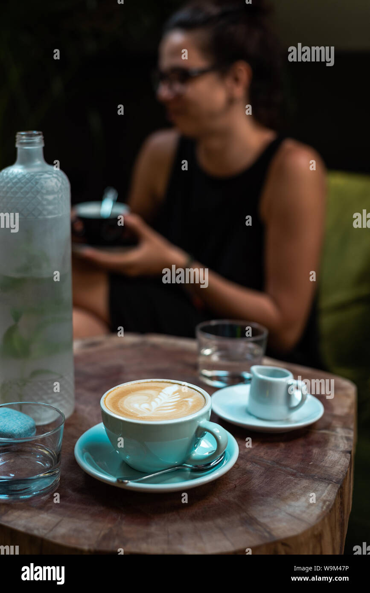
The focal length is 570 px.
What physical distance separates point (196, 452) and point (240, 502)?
0.08 m

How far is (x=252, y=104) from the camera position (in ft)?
5.86

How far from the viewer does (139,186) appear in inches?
85.0

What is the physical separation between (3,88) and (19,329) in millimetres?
1962

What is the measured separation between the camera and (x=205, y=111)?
1.71 metres

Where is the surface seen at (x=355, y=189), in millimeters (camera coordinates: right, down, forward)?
(600, -376, 2000)

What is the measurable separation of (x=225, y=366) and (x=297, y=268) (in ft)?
2.27

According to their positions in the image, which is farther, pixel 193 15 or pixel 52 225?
pixel 193 15

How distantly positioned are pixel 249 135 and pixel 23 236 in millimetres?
1181

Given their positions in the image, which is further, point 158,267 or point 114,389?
point 158,267

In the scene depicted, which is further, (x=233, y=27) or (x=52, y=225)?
(x=233, y=27)

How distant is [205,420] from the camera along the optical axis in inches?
26.0

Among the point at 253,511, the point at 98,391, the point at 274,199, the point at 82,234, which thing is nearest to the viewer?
the point at 253,511

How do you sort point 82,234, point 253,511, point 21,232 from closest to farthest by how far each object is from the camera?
point 253,511 → point 21,232 → point 82,234

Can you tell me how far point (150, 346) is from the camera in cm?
119

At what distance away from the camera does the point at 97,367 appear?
106cm

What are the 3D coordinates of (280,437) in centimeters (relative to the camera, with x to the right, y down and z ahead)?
(14, 20, 81)

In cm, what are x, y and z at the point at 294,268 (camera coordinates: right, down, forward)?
(31, -8, 163)

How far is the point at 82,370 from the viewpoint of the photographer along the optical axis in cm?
104

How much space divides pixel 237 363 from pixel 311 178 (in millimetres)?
844

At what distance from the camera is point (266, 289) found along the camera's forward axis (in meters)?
1.69

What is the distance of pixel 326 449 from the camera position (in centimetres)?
78

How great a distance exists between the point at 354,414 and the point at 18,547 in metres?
0.55
